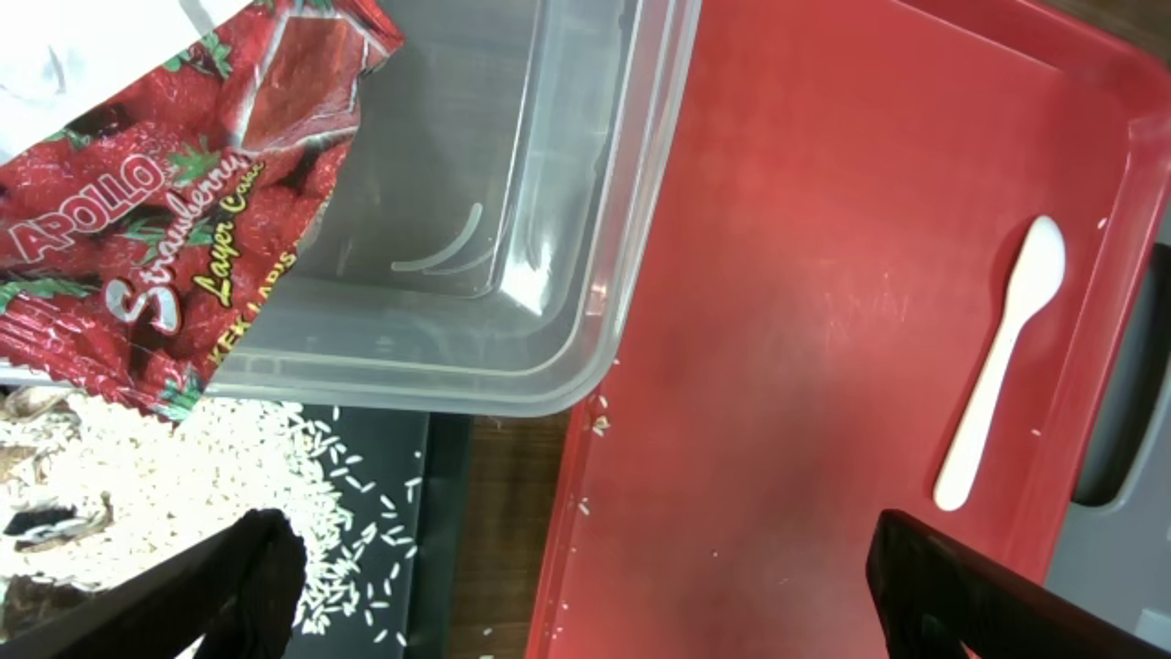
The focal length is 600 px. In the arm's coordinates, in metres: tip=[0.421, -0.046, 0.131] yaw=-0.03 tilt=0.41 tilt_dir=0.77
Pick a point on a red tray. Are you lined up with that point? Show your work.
Red tray: pixel (595, 495)
Spot straight below the gripper: (479, 363)
Offset right in the image: about 0.048 m
Offset up in the image: about -0.061 m
Image right, in the arm's axes = (cos(yaw), sin(yaw)) = (cos(-0.03), sin(-0.03)) = (1.000, -0.030)
Image up, in the arm's axes = (-sin(yaw), cos(yaw)) = (0.030, 1.000)
Move = offset right * image right + offset up * image up = 0.048 * (1.000, -0.030) + (-0.061) * (0.030, 1.000) = (0.046, -0.062) m
Goal = tip + move = (0.421, -0.046) + (0.046, -0.062) = (0.467, -0.108) m
Length of the move = sqrt(0.046^2 + (-0.062)^2) = 0.077 m
Lined up (within 0.02 m)? 0.077 >= 0.02, so no
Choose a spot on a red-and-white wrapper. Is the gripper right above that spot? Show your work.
Red-and-white wrapper: pixel (165, 218)
Spot straight below the gripper: (479, 363)
Offset right in the image: about -0.070 m
Offset up in the image: about 0.051 m
Image right, in the arm's axes = (cos(yaw), sin(yaw)) = (cos(-0.03), sin(-0.03)) = (1.000, -0.030)
Image up, in the arm's axes = (-sin(yaw), cos(yaw)) = (0.030, 1.000)
Move = offset right * image right + offset up * image up = -0.070 * (1.000, -0.030) + 0.051 * (0.030, 1.000) = (-0.068, 0.053) m
Goal = tip + move = (0.421, -0.046) + (-0.068, 0.053) = (0.353, 0.007) m
Length of the move = sqrt((-0.068)^2 + 0.053^2) = 0.086 m
Lined up (within 0.02 m)? 0.086 >= 0.02, so no
